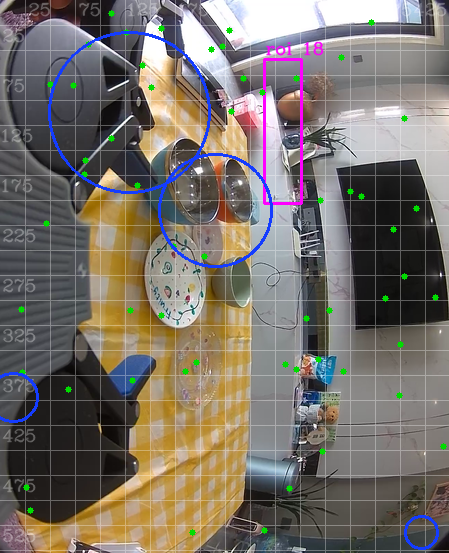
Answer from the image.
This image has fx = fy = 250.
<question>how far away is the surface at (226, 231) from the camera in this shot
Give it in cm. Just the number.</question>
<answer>56.0</answer>
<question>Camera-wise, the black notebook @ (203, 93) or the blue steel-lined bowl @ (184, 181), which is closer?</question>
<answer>blue steel-lined bowl</answer>
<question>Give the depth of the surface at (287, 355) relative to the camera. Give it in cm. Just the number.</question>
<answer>149.4</answer>
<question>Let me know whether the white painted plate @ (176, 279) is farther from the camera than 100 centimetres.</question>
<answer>no</answer>
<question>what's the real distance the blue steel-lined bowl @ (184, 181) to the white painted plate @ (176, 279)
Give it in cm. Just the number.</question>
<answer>14.6</answer>
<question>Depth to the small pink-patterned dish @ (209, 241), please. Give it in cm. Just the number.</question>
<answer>48.5</answer>
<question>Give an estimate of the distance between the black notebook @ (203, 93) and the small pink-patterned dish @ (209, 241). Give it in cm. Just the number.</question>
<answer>34.5</answer>
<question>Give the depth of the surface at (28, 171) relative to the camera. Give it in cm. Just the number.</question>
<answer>3.7</answer>
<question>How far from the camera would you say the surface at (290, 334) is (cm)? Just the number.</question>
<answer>151.6</answer>
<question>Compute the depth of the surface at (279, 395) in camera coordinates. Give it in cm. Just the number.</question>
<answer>146.0</answer>
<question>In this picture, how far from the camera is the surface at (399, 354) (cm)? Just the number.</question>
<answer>134.1</answer>
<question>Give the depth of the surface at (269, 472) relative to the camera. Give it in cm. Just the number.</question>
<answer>118.7</answer>
